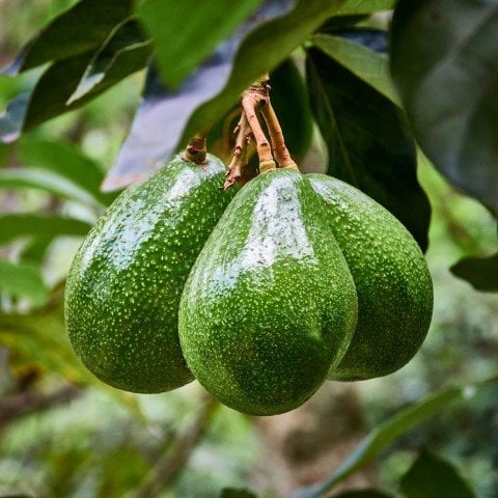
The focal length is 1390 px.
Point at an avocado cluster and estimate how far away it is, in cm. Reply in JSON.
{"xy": [246, 286], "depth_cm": 63.3}
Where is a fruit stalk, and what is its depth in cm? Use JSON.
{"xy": [256, 128], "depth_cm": 70.1}
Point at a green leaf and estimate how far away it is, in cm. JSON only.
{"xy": [366, 142], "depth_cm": 81.6}
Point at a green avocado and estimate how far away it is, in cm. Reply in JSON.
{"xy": [268, 300], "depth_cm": 62.8}
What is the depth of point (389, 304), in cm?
67.2
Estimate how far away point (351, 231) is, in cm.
68.1
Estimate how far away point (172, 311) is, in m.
0.677
